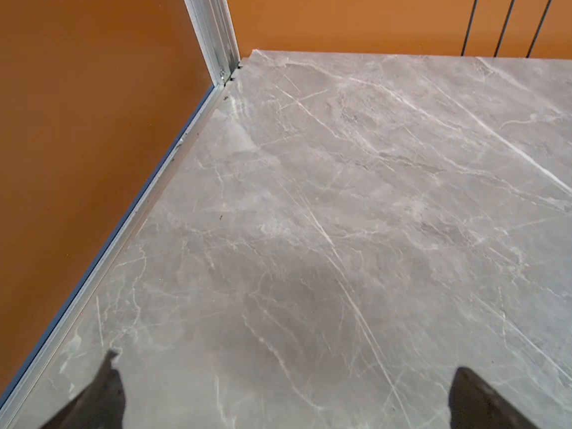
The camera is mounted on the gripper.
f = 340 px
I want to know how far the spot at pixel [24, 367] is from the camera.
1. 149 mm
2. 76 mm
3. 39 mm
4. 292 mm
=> 4. 292 mm
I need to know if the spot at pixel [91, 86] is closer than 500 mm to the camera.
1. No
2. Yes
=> 2. Yes
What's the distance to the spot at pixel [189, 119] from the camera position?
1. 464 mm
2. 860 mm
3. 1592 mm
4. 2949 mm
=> 1. 464 mm
